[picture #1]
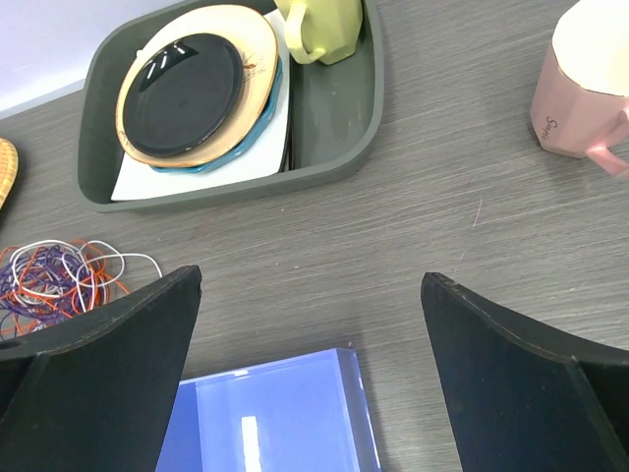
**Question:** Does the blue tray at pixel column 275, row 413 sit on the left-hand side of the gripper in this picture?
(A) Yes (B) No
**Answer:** A

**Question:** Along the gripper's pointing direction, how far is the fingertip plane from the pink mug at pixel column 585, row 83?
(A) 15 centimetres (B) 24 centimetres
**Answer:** A

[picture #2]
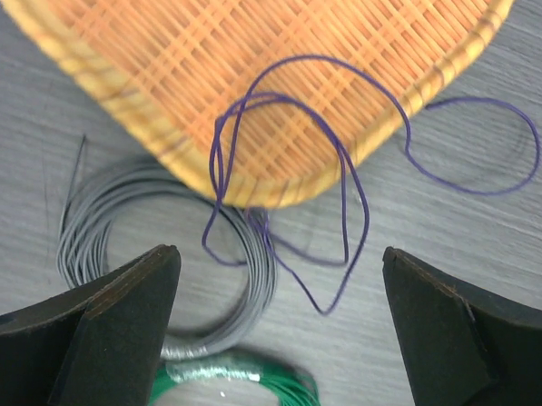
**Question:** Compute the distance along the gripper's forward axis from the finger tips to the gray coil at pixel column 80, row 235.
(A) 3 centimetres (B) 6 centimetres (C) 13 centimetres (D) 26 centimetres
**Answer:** A

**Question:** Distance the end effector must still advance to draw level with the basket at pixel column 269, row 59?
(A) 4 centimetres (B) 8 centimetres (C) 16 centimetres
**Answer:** B

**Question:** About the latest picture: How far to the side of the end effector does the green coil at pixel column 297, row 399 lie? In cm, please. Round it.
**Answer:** right by 1 centimetre

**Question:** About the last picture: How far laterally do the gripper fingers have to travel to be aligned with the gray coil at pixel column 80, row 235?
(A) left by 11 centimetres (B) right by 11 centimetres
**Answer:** A

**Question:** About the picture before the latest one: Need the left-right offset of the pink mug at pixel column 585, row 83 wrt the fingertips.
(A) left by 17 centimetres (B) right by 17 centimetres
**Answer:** B

